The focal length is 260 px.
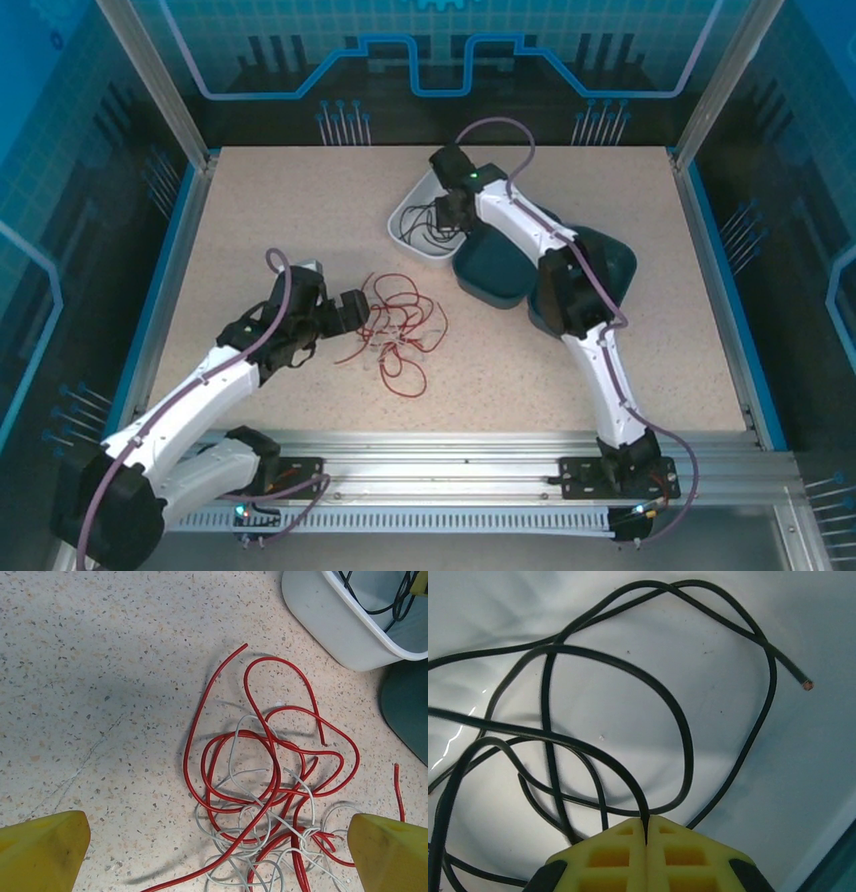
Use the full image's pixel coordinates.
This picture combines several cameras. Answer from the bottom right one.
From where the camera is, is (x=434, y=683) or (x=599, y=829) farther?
(x=599, y=829)

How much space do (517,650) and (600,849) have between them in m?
0.111

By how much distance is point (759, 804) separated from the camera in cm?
13.4

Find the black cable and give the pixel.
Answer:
[774,681]

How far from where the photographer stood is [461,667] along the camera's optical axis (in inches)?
4.81

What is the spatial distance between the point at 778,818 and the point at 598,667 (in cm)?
12.4

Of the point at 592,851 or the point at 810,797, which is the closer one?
the point at 592,851

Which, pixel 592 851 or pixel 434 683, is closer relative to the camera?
pixel 592 851

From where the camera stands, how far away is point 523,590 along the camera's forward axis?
0.405ft

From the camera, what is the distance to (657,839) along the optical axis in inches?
2.89

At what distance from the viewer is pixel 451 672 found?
0.120 metres

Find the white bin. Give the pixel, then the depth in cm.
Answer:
[776, 771], 13.3 cm

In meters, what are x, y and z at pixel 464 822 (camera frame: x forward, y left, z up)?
(0.140, 0.097, -0.048)

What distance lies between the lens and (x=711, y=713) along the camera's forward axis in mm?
137

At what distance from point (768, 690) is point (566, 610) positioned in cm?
11.3

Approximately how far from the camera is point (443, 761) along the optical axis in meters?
0.133

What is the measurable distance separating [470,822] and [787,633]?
191 millimetres

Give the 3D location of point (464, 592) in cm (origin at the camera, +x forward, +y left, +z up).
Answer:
(10.4, 7.2, 5.7)

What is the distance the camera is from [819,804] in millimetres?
134
